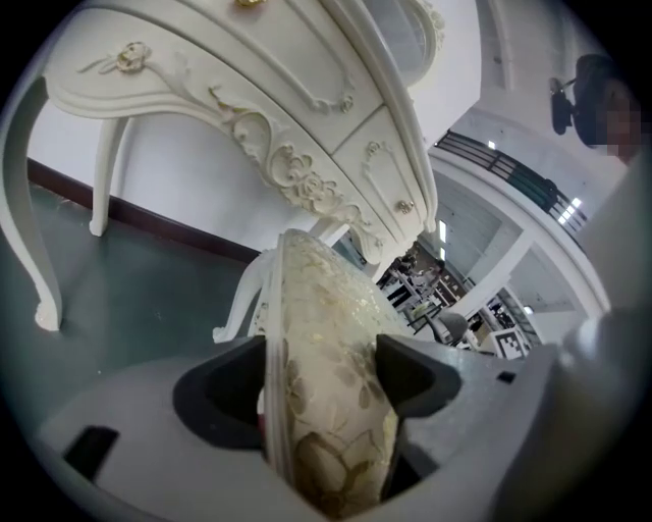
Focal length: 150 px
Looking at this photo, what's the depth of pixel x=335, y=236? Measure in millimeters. 969 millimeters
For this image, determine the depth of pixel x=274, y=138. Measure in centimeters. 14.4 centimeters
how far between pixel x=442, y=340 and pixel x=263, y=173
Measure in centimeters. 205.3 centimeters
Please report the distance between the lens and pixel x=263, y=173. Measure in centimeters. 17.2 centimeters
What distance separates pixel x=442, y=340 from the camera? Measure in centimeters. 135.3 centimeters
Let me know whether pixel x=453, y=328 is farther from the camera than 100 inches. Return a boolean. False
